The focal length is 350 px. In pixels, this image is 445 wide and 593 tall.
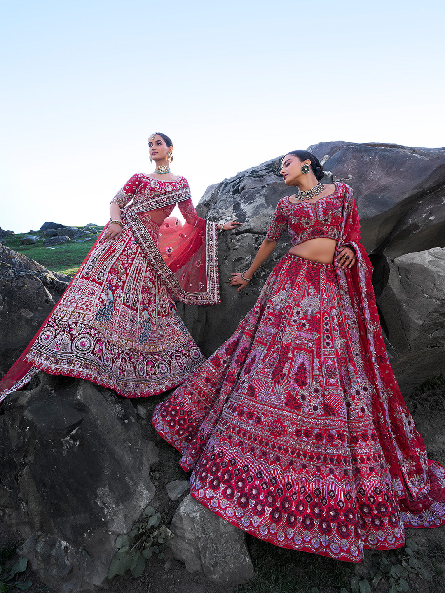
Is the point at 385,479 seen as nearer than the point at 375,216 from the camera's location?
Yes

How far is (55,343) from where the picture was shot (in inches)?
116

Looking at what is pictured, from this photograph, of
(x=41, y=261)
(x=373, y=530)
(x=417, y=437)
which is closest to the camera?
(x=373, y=530)

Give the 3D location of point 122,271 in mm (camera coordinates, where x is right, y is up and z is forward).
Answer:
(-1004, 255, 3529)

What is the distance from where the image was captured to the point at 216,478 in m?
2.48

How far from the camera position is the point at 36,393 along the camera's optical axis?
2.83 metres

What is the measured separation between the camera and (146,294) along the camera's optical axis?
12.2ft

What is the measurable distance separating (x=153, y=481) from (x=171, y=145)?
11.3ft

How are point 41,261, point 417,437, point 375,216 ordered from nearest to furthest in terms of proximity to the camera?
1. point 417,437
2. point 375,216
3. point 41,261

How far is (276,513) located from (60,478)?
1.55 meters

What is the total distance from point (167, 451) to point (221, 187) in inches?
137

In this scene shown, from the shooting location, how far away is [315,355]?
2818 millimetres

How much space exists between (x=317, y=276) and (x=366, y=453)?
1.45 meters

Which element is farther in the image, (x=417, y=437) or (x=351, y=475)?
(x=417, y=437)

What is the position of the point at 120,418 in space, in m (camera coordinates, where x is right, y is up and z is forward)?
(-0.84, -1.02, 2.92)

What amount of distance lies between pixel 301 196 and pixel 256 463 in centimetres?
233

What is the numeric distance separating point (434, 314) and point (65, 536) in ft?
11.9

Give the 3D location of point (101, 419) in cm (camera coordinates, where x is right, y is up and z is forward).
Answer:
(-96, -98, 278)

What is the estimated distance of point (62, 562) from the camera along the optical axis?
7.79 ft

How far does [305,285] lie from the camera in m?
3.10

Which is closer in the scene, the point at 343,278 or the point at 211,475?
the point at 211,475

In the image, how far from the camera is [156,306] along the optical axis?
3779mm

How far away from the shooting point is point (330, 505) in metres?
2.32
